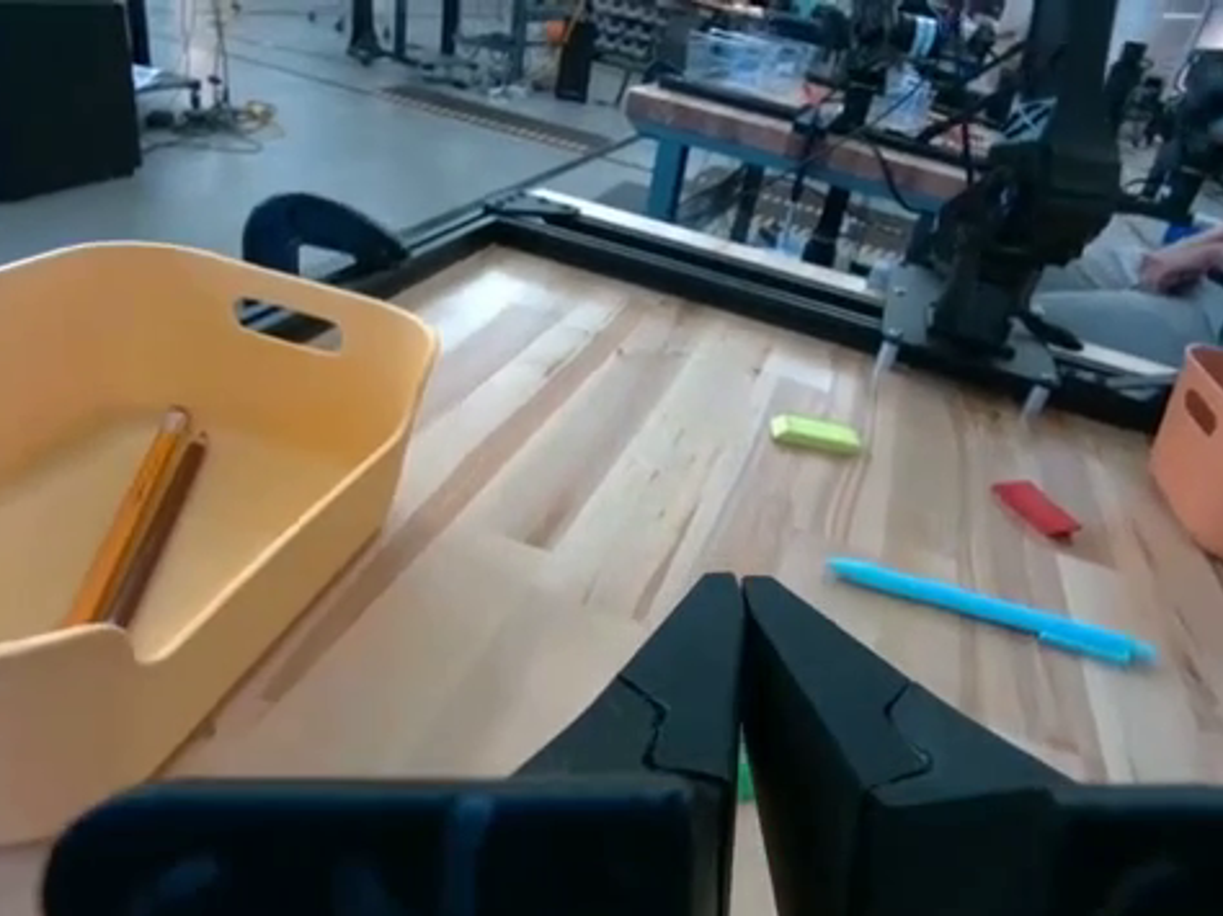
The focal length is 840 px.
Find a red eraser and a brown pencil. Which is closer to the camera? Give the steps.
Red eraser: at (1023, 499), depth ≈ 44.8 cm
Brown pencil: at (99, 584), depth ≈ 26.5 cm
Compare the depths: 26.5 < 44.8
Closer: brown pencil
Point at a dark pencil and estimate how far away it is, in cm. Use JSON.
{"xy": [158, 532], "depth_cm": 29.3}
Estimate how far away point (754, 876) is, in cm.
23.3
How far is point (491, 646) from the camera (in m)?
0.287
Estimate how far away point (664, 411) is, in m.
0.462
